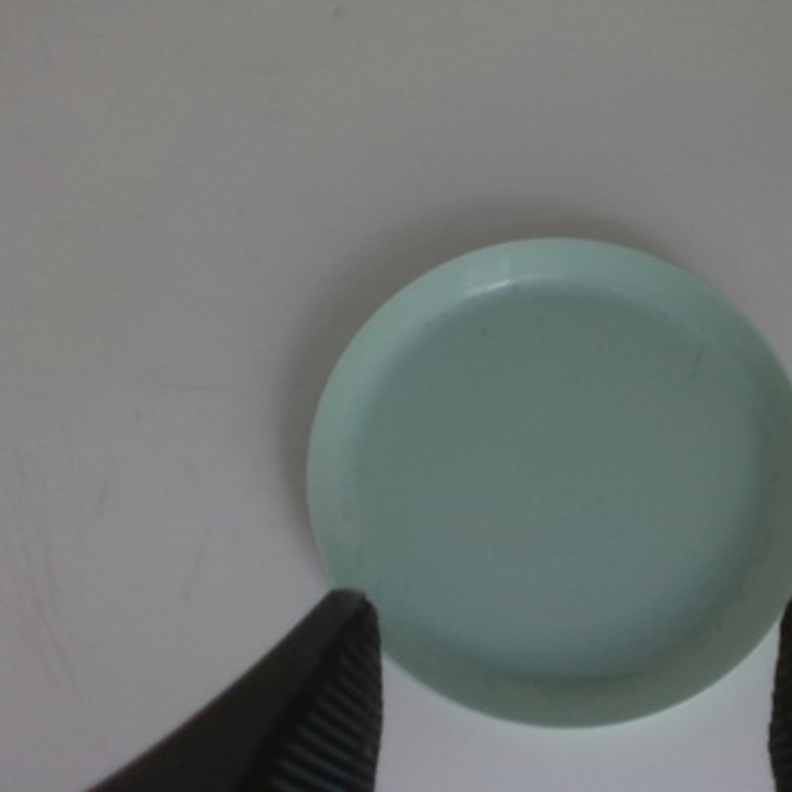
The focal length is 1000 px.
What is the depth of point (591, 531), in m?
0.368
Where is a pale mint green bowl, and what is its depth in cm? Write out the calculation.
Location: (562, 482)
Edges: (561, 240), (561, 724)
Size in pixels = 724 − 240 = 484 px
Real size ≈ 18.1 cm
Depth = focal length × real size ÷ size in pixels = 1000 × 18.1 ÷ 484 = 37.4 cm
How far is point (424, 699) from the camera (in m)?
0.346
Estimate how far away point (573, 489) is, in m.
0.374
